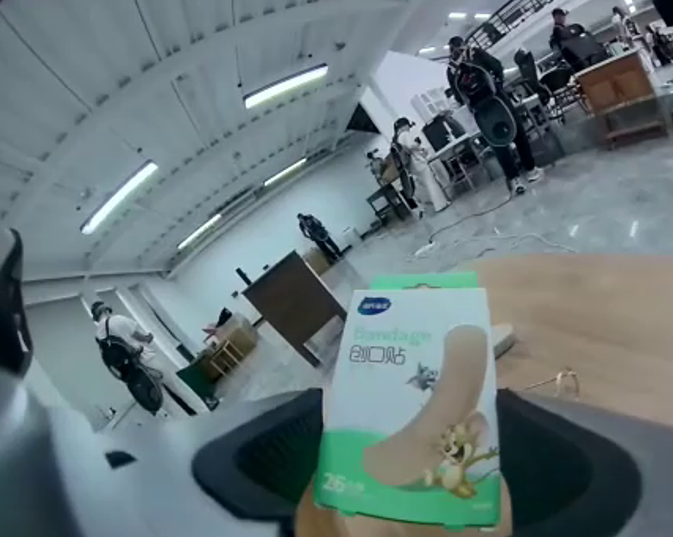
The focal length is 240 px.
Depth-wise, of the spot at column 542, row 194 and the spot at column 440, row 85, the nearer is the spot at column 542, row 194.
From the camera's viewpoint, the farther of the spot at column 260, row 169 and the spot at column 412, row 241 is the spot at column 260, row 169.
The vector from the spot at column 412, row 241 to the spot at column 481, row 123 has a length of 1.62 m.
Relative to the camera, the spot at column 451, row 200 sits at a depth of 3.47 m.
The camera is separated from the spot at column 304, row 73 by 2.64 m.
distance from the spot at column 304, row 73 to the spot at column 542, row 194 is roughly 3.10 m
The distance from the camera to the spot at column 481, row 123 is 1.73 m.
